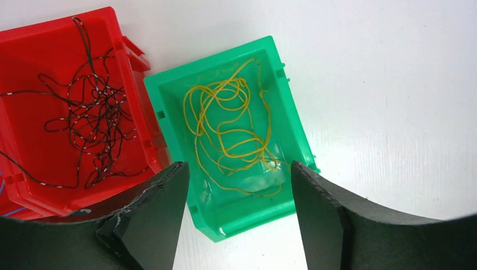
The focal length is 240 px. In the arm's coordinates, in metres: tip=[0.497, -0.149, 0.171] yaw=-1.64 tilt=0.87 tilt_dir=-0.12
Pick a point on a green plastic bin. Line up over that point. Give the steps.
Green plastic bin: at (227, 211)
Where the gripper would land: (231, 152)
Offset right in the picture: about -0.004 m
Offset up in the picture: about -0.068 m
Picture right, in the arm's axes = (cos(yaw), sin(yaw)) = (cos(-1.64), sin(-1.64)) = (-0.069, -0.998)
Picture up, in the arm's axes = (-sin(yaw), cos(yaw)) = (0.998, -0.069)
Move = offset right * picture right + offset up * picture up = -0.004 * (-0.069, -0.998) + (-0.068) * (0.998, -0.069) = (-0.068, 0.009) m
New position = tip + move = (0.497, -0.149) + (-0.068, 0.009) = (0.429, -0.140) m
Distance to move = sqrt((-0.068)^2 + 0.009^2) = 0.069 m
Already lined up (within 0.02 m)? 0.069 >= 0.02, so no
